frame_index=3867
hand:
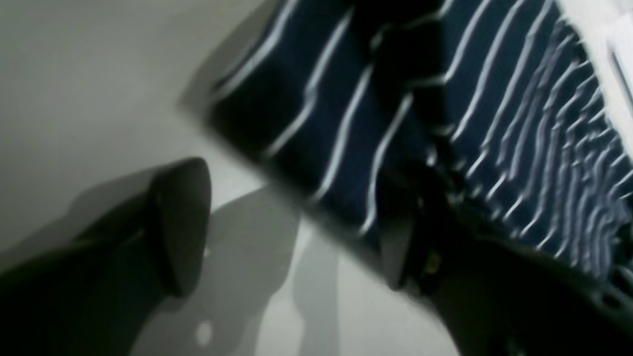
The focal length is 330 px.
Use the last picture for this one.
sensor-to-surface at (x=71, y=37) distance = 9.1 centimeters.
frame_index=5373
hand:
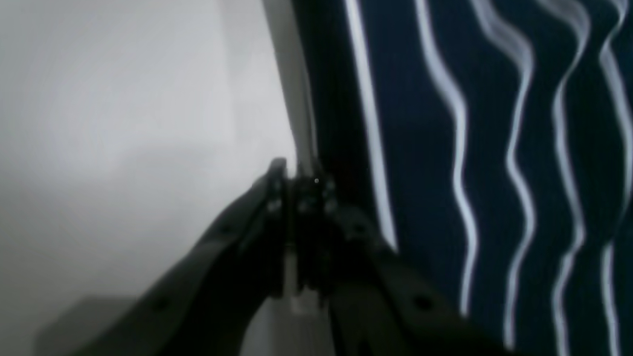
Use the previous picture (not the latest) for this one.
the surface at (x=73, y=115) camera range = 8.8 centimeters.
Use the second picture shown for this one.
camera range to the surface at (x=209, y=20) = 11.8 centimeters.
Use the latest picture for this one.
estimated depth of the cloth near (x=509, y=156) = 15.4 centimeters.
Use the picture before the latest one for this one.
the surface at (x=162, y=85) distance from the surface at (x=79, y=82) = 2.2 centimeters.
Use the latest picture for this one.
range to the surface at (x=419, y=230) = 13.5 centimeters.
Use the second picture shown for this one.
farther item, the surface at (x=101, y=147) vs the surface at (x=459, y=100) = The surface at (x=459, y=100).
